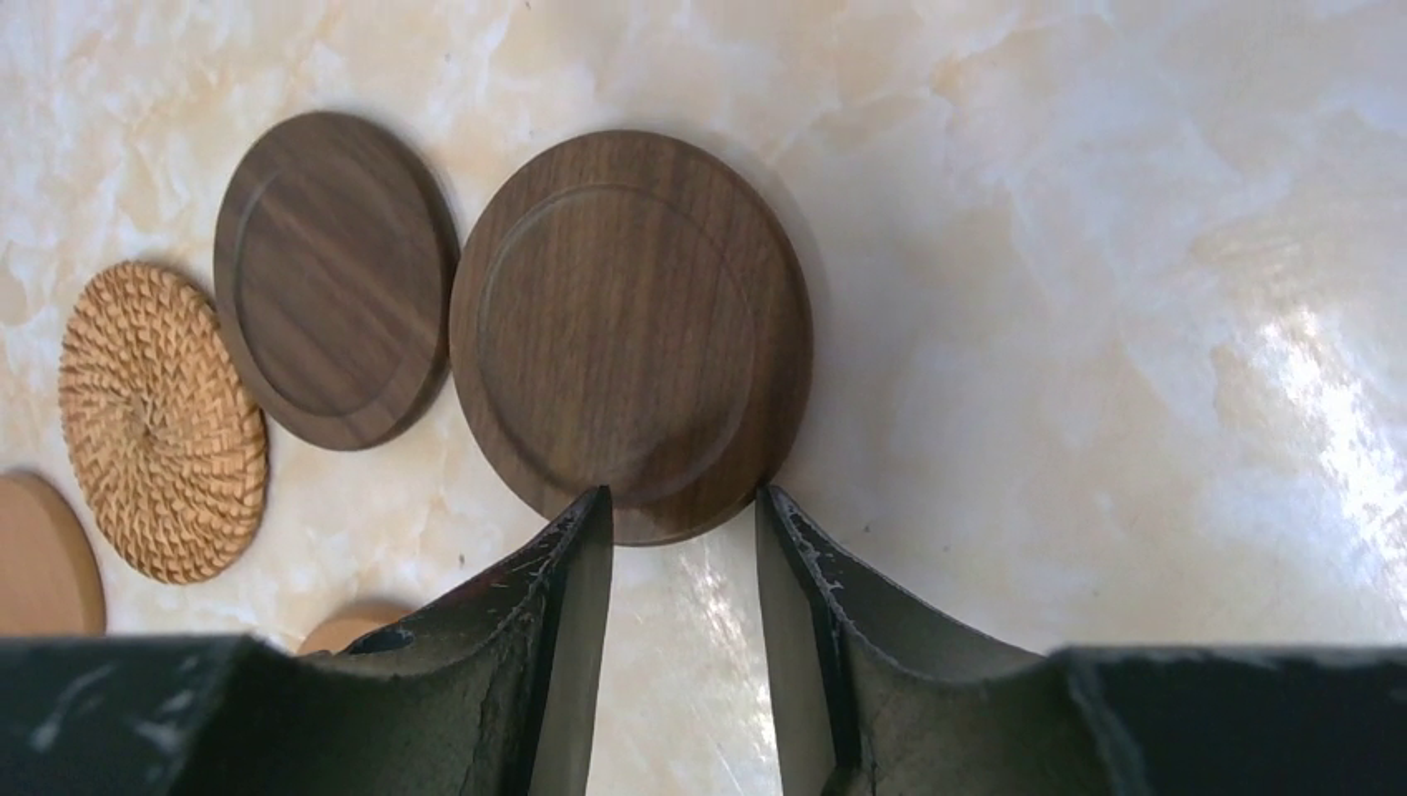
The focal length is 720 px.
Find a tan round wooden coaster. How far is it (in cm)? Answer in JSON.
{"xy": [50, 584], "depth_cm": 27.5}
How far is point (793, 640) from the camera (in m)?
0.09
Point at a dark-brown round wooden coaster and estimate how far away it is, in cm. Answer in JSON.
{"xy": [632, 310], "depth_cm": 15.1}
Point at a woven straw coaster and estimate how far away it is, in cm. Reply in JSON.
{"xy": [163, 422], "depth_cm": 23.1}
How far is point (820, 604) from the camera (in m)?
0.09
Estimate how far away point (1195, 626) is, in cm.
12.1
